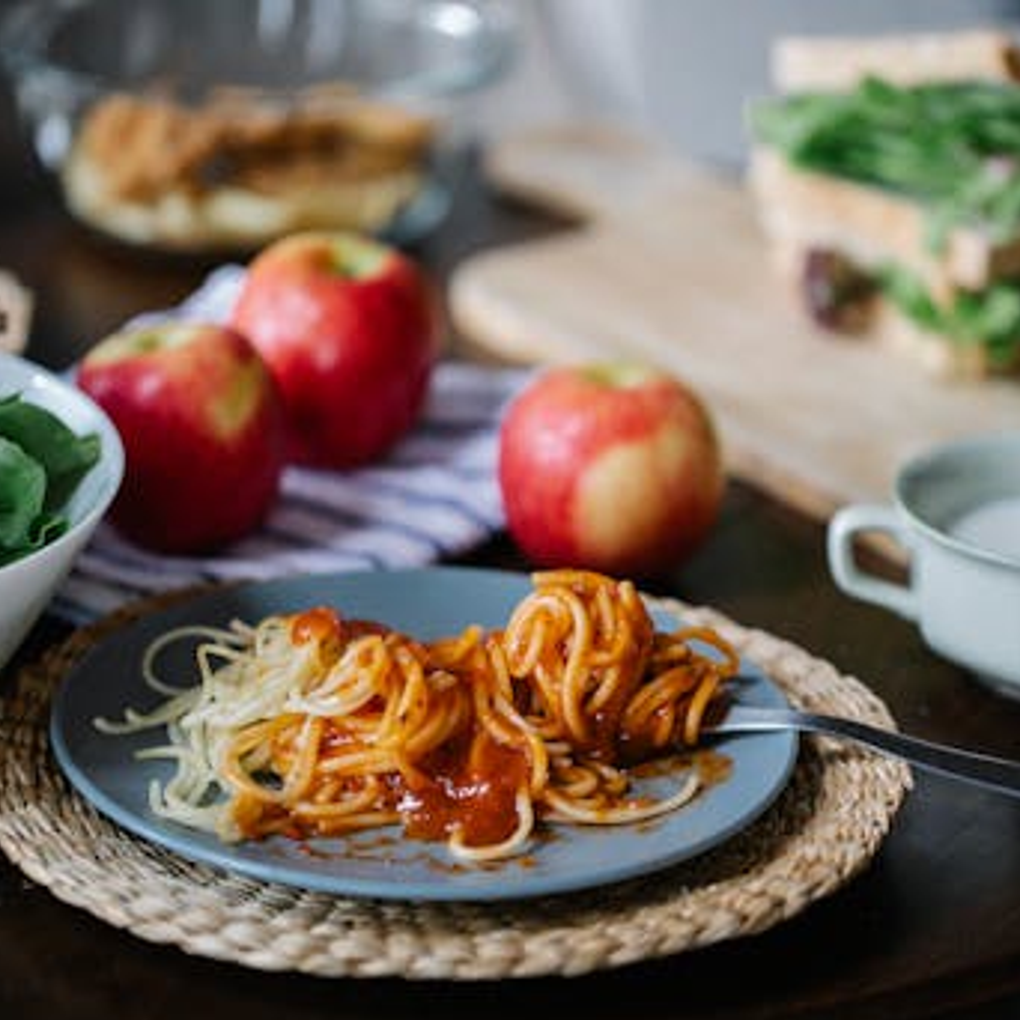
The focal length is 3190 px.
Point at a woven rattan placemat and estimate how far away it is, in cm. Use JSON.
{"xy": [445, 937], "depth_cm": 84.8}
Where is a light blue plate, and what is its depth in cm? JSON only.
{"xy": [386, 848], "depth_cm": 87.5}
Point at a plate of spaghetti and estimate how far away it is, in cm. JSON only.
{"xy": [422, 735], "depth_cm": 89.6}
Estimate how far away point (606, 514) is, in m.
1.079
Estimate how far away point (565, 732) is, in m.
0.916
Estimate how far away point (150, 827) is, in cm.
86.5
